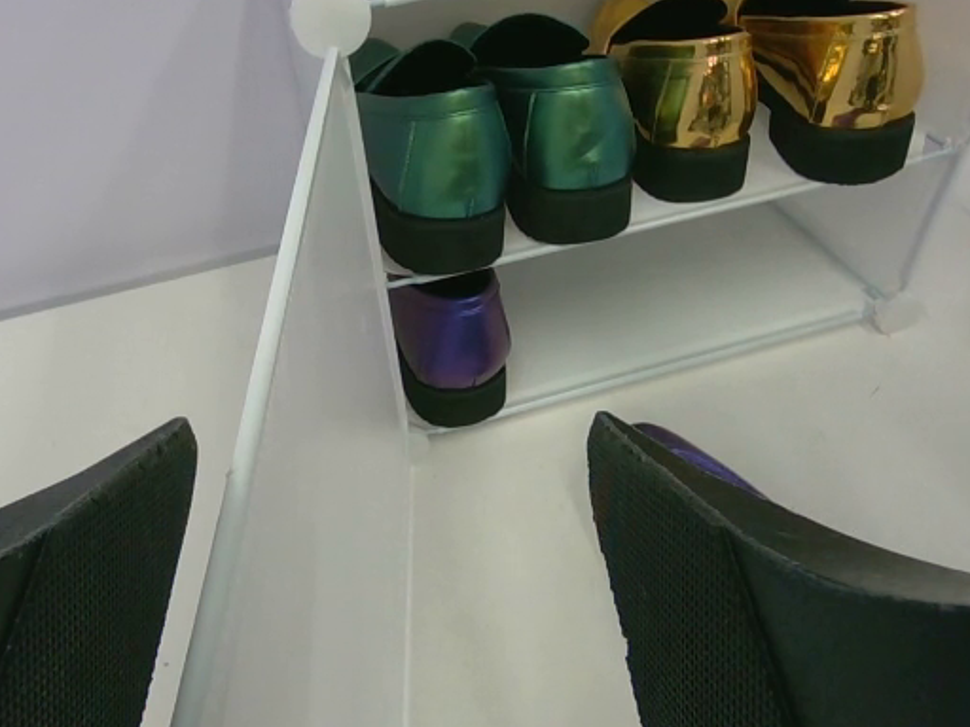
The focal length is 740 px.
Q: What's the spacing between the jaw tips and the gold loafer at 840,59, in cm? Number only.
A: 44
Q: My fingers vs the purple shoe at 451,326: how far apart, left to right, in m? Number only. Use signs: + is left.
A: -0.04
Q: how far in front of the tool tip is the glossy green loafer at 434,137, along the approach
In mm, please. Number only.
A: 266
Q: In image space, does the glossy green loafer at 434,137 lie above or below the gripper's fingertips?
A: above
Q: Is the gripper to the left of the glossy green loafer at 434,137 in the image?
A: yes
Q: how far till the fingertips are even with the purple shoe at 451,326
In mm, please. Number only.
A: 242
